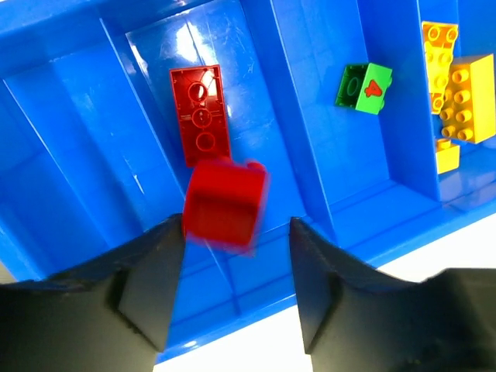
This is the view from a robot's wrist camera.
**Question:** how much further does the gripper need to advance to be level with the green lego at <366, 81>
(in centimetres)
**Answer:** Approx. 10.4cm.

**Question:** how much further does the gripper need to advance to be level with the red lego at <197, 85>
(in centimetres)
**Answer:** Approx. 9.0cm.

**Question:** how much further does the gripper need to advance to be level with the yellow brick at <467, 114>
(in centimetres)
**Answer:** Approx. 11.3cm.

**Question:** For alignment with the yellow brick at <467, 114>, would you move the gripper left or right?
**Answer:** My answer: right.

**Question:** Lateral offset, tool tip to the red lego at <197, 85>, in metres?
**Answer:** Around 0.027m left.

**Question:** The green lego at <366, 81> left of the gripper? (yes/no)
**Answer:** no

